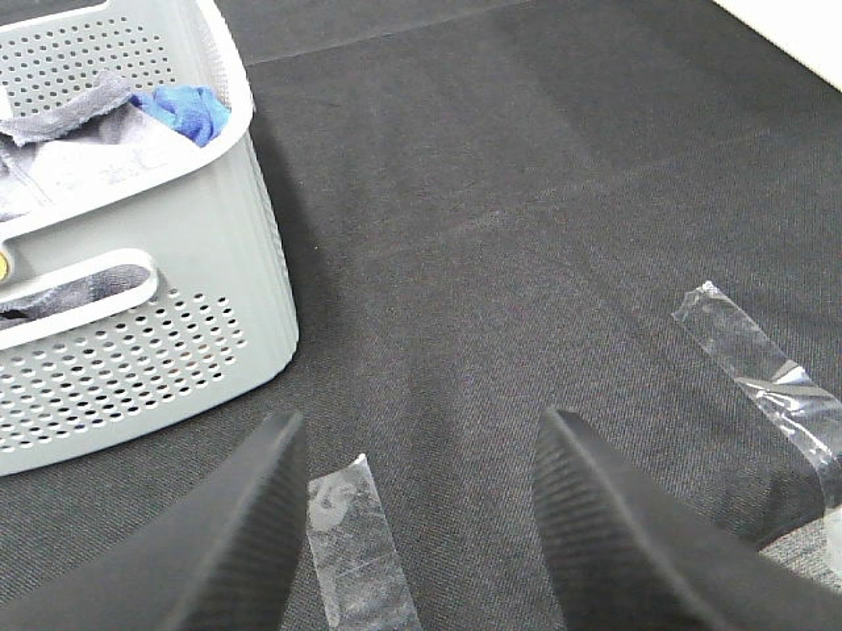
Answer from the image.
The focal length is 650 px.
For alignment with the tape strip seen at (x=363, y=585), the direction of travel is left.
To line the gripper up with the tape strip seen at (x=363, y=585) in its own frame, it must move 20.7 cm down.
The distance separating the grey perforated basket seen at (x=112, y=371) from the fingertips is 29.6 cm.
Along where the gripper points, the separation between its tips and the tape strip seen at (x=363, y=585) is 17.5 cm.
